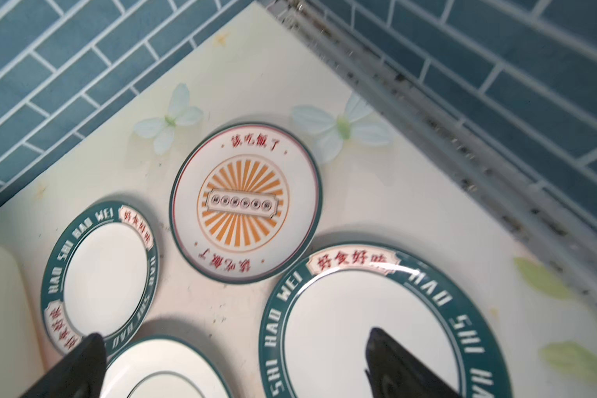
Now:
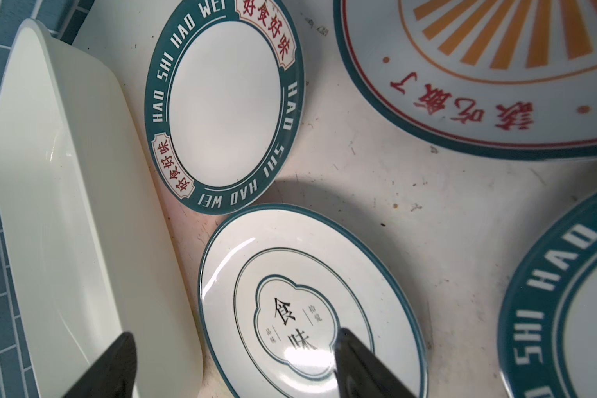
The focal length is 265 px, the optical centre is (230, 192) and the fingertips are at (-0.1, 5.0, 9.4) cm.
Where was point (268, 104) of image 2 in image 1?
[138, 272]
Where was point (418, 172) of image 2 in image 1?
[221, 299]
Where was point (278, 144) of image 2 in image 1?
[146, 295]
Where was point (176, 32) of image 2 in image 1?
[78, 228]
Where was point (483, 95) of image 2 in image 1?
[234, 257]
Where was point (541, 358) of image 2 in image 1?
[283, 387]
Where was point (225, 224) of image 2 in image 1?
[109, 365]
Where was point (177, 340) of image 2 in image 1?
out of view
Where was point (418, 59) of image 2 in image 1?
[208, 243]
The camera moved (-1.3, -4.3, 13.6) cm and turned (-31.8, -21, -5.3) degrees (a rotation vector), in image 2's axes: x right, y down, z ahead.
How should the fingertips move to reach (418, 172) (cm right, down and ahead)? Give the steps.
In image 1: (221, 299)
Lens distortion: small
Corrected for the turn = (221, 299) rotated by (31.8, 21, 5.3) degrees = (318, 150)
Shift in x = 318 − 418 = -100 px
Pixels from centre = 318 − 230 = 88 px
Depth = (focal length × move right − pixels from centre × move ahead) / shift = (265 × (-1.3) − 88 × 13.6) / (-100) = (-344.5 − 1196.8) / (-100) = -1541.3 / (-100) = 15.4 cm
Right of the camera = (x − centre x) × depth / focal length = (418 − 230) × 15.4 / 265 = 10.9 cm
Down from the camera = (y − centre y) × depth / focal length = (172 − 192) × 15.4 / 265 = -1.2 cm
Offset = (right, down, depth) − fingertips = (10.9, -1.2, 15.4) − (-0.1, 5.0, 9.4) = (11.0, -6.2, 6.0) cm
Between the fingers? no
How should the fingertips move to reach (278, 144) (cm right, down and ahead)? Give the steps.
In image 1: (146, 295)
Lens distortion: small
Corrected for the turn = (146, 295) rotated by (31.8, 21, 5.3) degrees = (248, 137)
Shift in x = 248 − 278 = -30 px
Pixels from centre = 248 − 230 = 18 px
Depth = (focal length × move right − pixels from centre × move ahead) / shift = (265 × (-1.3) − 18 × 13.6) / (-30) = (-344.5 − 244.8) / (-30) = -589.3 / (-30) = 19.6 cm
Right of the camera ≈ 3.5 cm
Down from the camera ≈ -3.3 cm
Offset = (right, down, depth) − fingertips = (3.5, -3.3, 19.6) − (-0.1, 5.0, 9.4) = (3.6, -8.3, 10.2) cm
Between the fingers? no
